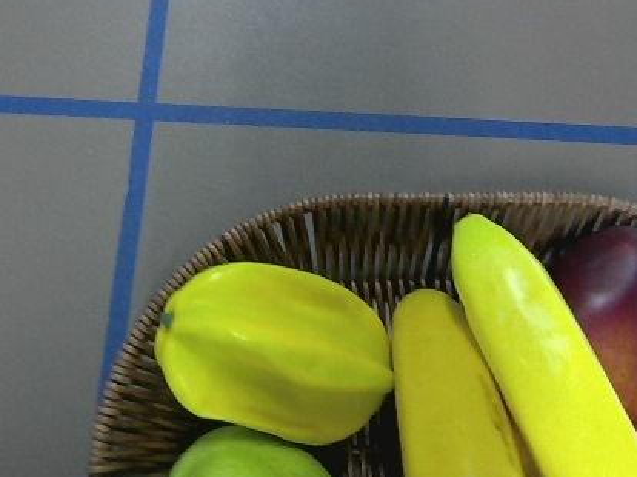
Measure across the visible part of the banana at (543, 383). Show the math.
Real span ≈ 3.1 cm
Edge pixels: (506, 402), (595, 358)
Span in pixels = sqrt((595 - 506)^2 + (402 - 358)^2) = 99 px
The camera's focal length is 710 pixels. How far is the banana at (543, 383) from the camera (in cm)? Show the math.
Distance = focal length * real span / span in pixels = 710 * 3.1 / 99 = 22.2 cm
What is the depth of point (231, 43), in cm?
37.4
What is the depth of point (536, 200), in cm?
29.1
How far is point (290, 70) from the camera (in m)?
0.373
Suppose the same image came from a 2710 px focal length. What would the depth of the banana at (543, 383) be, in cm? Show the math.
Distance = focal length * real span / span in pixels = 2710 * 3.1 / 99 = 84.9 cm
